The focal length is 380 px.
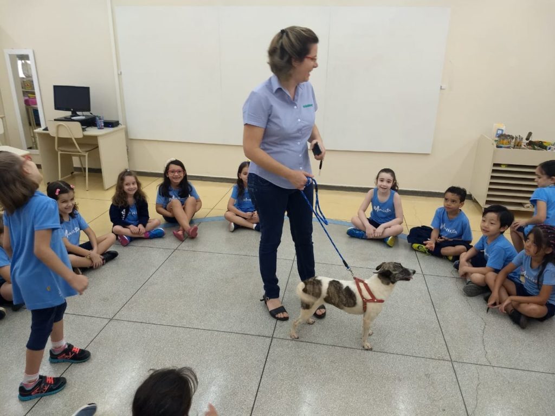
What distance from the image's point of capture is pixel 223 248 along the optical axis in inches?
128

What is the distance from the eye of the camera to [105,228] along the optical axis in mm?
3635

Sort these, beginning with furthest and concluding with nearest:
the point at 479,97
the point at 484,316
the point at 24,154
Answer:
the point at 479,97 > the point at 24,154 > the point at 484,316

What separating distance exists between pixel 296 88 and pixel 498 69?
3.32m

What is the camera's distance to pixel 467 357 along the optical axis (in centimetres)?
205

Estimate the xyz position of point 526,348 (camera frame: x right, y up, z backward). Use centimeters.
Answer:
(138, -78, -213)

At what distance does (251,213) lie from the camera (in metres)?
3.63

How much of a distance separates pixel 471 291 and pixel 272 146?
173 cm

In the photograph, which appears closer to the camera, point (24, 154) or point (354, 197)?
point (24, 154)

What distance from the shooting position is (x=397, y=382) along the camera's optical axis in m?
1.88

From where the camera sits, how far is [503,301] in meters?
2.41

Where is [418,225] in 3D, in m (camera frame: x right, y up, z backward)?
(1.44, -0.18, -3.91)

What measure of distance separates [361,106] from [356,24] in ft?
2.92

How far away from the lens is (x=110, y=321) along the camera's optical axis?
2279 millimetres

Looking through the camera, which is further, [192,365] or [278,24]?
[278,24]

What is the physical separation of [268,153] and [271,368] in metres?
1.11

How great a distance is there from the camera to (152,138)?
5.09 meters

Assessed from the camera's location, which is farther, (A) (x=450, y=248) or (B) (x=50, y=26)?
(B) (x=50, y=26)

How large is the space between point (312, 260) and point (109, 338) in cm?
124

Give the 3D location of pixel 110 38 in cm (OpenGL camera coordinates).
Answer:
(-207, 210, -473)

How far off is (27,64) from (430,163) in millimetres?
5359

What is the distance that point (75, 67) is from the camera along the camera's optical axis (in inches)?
194

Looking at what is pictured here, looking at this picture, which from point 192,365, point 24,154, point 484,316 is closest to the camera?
point 192,365
